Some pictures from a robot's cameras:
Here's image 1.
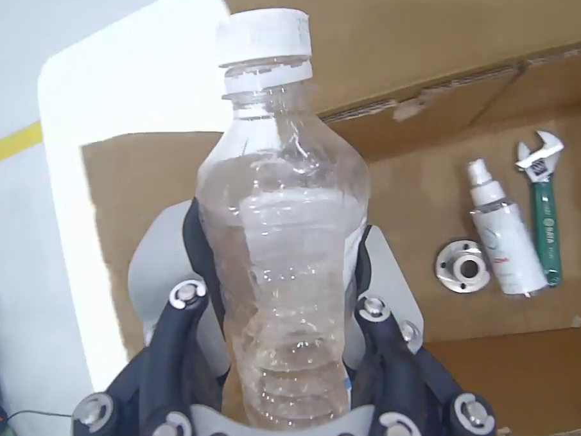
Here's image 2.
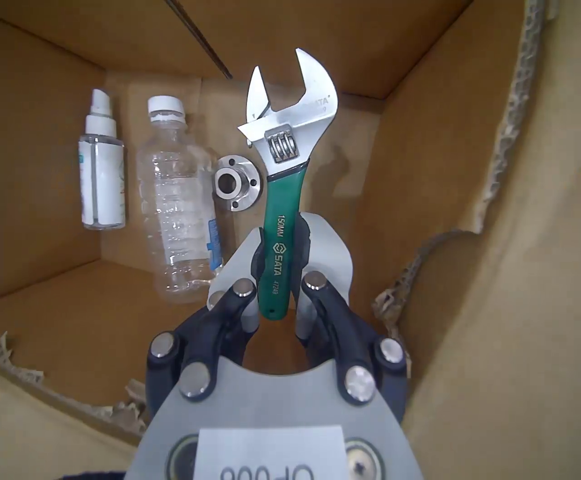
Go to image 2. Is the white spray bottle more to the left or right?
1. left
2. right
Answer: 1
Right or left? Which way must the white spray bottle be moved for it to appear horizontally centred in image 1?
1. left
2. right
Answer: 1
